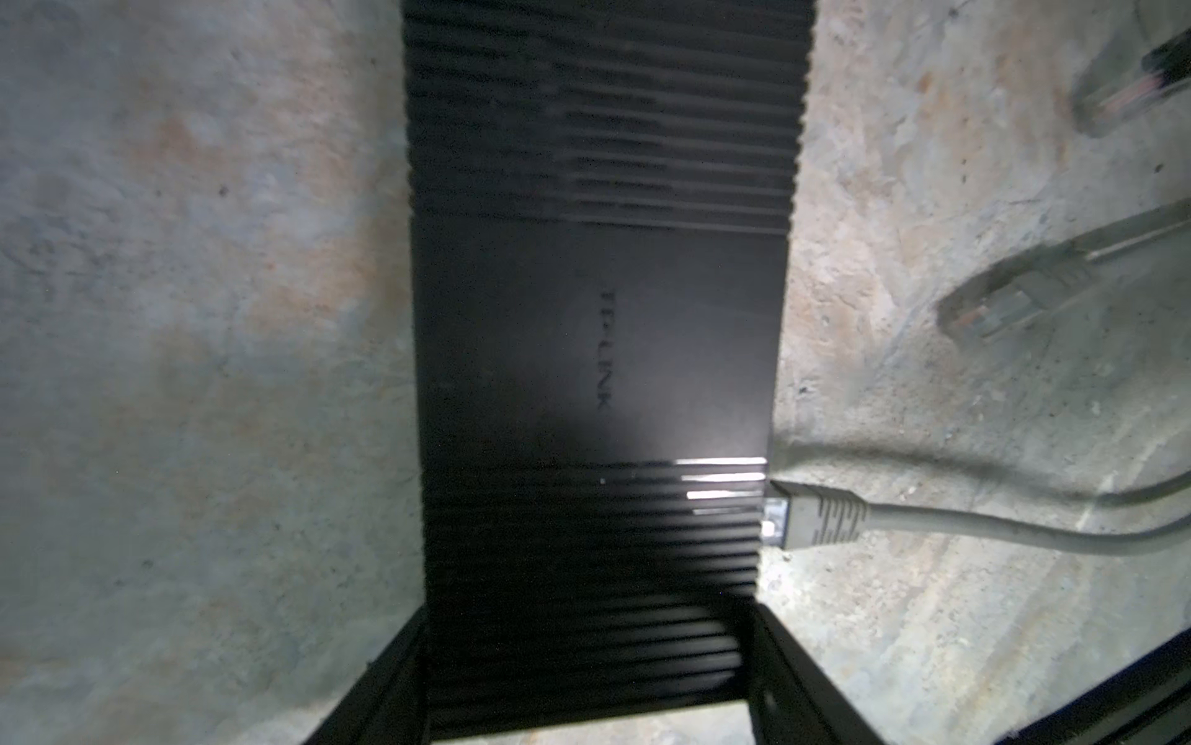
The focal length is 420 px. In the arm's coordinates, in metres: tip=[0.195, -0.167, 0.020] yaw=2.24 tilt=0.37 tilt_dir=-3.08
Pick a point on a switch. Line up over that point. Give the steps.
Switch: pixel (600, 323)
Going straight down, the gripper lands at: (583, 624)
Gap right in the image ≈ 0.000 m
Gap up in the image ≈ 0.063 m
Image right, in the arm's axes = (cos(yaw), sin(yaw)) = (cos(2.24), sin(2.24)) = (-0.620, 0.784)
Image up, in the arm's axes = (-sin(yaw), cos(yaw)) = (-0.784, -0.620)
Move = gap right * image right + gap up * image up = 0.000 * (-0.620, 0.784) + 0.063 * (-0.784, -0.620) = (-0.049, -0.039) m
New position = tip + move = (0.195, -0.167) + (-0.049, -0.039) = (0.146, -0.206) m
Distance to move = sqrt((-0.049)^2 + (-0.039)^2) = 0.063 m
Lined up before moving (within 0.02 m)? 0.063 >= 0.02, so no
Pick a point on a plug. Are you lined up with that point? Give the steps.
Plug: pixel (819, 514)
Going straight down, the gripper lands at: (583, 624)
Gap right in the image ≈ 0.053 m
Gap up in the image ≈ 0.022 m
Image right, in the arm's axes = (cos(yaw), sin(yaw)) = (cos(2.24), sin(2.24)) = (-0.620, 0.784)
Image up, in the arm's axes = (-sin(yaw), cos(yaw)) = (-0.784, -0.620)
Move = gap right * image right + gap up * image up = 0.053 * (-0.620, 0.784) + 0.022 * (-0.784, -0.620) = (-0.050, 0.028) m
New position = tip + move = (0.195, -0.167) + (-0.050, 0.028) = (0.145, -0.139) m
Distance to move = sqrt((-0.050)^2 + 0.028^2) = 0.057 m
Lined up (within 0.02 m)? 0.057 >= 0.02, so no
